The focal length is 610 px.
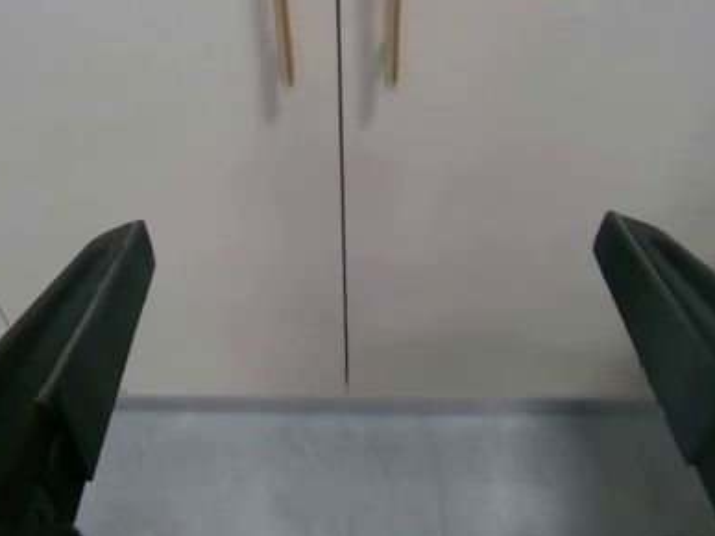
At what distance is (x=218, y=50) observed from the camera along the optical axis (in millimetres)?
458

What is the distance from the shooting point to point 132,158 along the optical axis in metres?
0.518

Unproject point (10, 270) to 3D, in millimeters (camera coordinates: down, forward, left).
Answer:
(3, 599, 354)

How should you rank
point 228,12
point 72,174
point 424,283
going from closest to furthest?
point 228,12 < point 72,174 < point 424,283

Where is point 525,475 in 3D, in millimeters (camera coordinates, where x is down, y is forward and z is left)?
(269, 793, -216)

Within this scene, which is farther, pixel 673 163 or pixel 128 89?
pixel 673 163

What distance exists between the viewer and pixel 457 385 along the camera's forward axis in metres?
0.753

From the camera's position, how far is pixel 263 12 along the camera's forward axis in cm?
44.0

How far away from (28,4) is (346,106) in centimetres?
24.8

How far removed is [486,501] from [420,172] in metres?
0.453

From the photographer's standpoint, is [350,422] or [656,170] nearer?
[656,170]

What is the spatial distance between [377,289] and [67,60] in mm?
356

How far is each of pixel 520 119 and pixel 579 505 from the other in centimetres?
51.2

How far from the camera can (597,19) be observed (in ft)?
1.489

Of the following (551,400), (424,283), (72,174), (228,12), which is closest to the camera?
(228,12)

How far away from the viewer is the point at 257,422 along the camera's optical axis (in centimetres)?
84.1

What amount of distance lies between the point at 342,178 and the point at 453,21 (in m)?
0.161

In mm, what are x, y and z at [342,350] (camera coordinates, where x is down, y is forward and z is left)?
(94, 703, 18)

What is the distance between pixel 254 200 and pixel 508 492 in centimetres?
50.1

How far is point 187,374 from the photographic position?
71.8 cm

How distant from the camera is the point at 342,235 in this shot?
1.925ft

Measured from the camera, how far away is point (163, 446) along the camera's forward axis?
0.806 metres

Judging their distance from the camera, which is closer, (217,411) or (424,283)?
(424,283)
